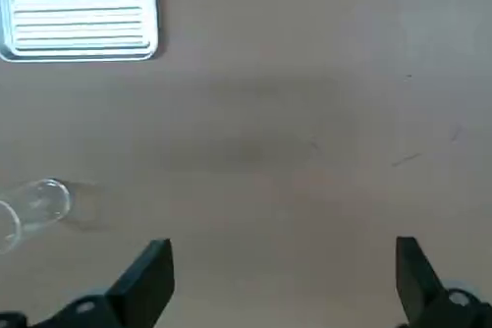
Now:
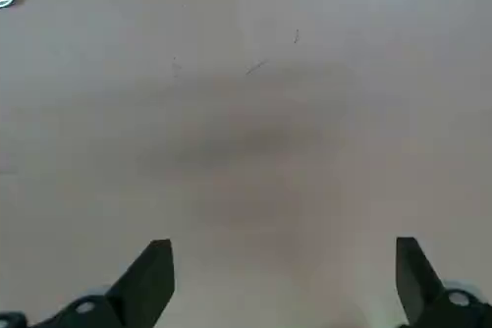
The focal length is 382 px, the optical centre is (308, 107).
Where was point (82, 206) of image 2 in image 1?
[178, 281]
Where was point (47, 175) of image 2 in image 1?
[147, 241]
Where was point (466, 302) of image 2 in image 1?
on the gripper
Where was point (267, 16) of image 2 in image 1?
[428, 105]
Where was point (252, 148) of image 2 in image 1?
[384, 249]
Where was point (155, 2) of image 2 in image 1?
[303, 74]
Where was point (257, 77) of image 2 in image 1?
[404, 170]
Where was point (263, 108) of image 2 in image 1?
[405, 206]
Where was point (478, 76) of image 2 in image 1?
out of view
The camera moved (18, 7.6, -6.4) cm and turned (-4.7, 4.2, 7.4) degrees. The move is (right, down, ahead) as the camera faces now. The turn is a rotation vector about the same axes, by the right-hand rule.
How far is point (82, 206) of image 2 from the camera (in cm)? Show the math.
Match in image 1: (178, 281)
Lens distortion: small
Without the rotation = (178, 281) rotated by (4.7, -4.2, -7.4) degrees = (173, 265)
Parallax in x = 173 - 82 = 91 px
Pixels from centre = 173 - 308 = -135 px
Depth = (focal length * move right - pixels from centre * move ahead) / parallax = (382 * 18 - (-135) * (-6.4)) / 91 = (6876 - 864) / 91 = 6012 / 91 = 66.1 cm
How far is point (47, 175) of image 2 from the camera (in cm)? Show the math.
Match in image 1: (147, 241)
Lens distortion: small
Without the rotation = (147, 241) rotated by (4.7, -4.2, -7.4) degrees = (135, 232)
Parallax in x = 135 - 47 = 88 px
Pixels from centre = 135 - 308 = -173 px
Depth = (focal length * move right - pixels from centre * move ahead) / parallax = (382 * 18 - (-173) * (-6.4)) / 88 = (6876 - 1107.2) / 88 = 5768.8 / 88 = 65.6 cm
